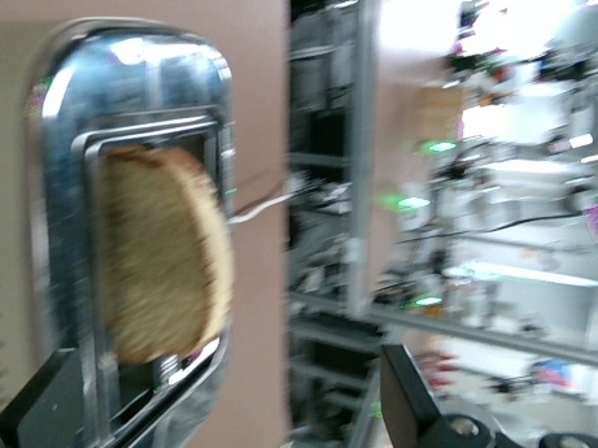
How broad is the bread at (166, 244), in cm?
It measures about 5.8 cm.

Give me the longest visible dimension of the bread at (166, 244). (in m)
around 0.095 m

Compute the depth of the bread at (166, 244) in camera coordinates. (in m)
0.222 m, roughly.

